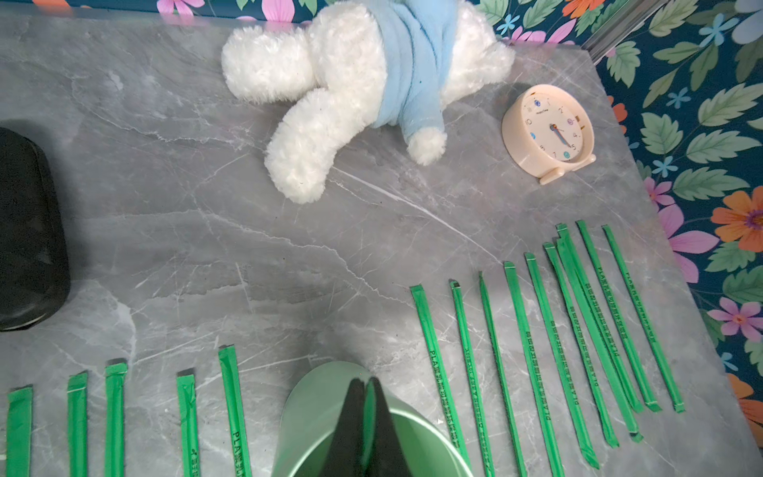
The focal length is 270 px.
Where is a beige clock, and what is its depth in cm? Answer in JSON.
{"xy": [547, 128], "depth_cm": 38.2}
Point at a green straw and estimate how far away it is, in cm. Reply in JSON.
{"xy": [661, 358], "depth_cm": 35.6}
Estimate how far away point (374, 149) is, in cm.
33.6
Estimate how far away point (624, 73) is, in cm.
50.5
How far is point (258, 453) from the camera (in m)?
0.232
